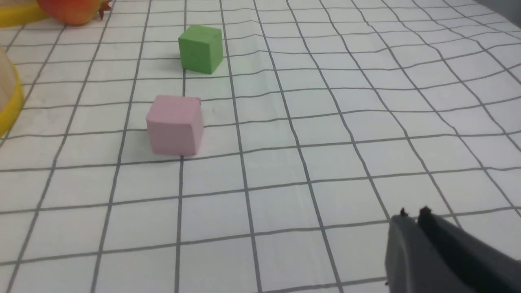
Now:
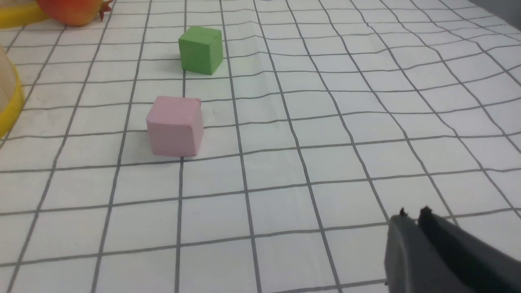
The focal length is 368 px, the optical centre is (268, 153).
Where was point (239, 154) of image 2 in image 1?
[239, 152]
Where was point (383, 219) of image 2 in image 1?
[384, 217]
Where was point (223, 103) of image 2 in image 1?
[223, 102]
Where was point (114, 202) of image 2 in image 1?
[114, 200]
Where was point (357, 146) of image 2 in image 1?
[357, 145]
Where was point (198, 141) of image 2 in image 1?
[198, 139]
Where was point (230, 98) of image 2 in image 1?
[230, 97]
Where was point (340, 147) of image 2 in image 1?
[341, 145]
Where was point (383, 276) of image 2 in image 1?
[384, 275]
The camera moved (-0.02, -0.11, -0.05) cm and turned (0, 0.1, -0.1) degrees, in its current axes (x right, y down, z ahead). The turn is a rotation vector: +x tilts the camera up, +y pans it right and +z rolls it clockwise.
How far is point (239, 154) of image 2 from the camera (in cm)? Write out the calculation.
In image 1: (239, 152)
Lens distortion: small
With the camera's turn undone = (239, 152) rotated by (0, -0.1, 0.1) degrees = (238, 152)
Parallax in y = 152 − 154 = -2 px, too small to triangulate
Estimated depth ≈ 30.1 cm
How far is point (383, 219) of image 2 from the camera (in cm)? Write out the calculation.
In image 1: (384, 217)
Lens distortion: small
With the camera's turn undone = (384, 217) rotated by (0, -0.1, 0.1) degrees = (383, 217)
Parallax in y = 217 − 219 = -2 px, too small to triangulate
Estimated depth ≈ 25.9 cm
